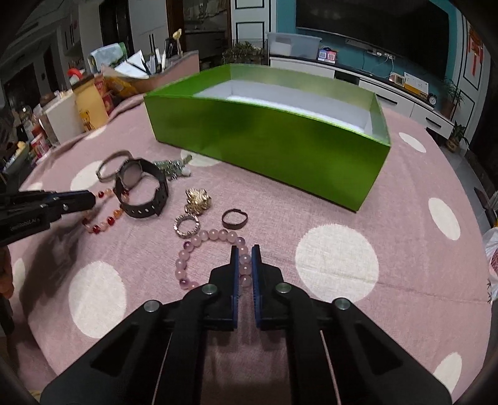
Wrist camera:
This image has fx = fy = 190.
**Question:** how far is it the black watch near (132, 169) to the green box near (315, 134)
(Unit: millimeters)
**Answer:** 182 mm

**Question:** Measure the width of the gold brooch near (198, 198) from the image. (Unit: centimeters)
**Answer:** 2.1 cm

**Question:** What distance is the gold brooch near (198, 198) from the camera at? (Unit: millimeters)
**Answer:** 159 mm

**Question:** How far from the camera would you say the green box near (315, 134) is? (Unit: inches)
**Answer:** 5.1 in

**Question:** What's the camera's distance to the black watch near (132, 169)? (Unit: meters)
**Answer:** 0.179 m

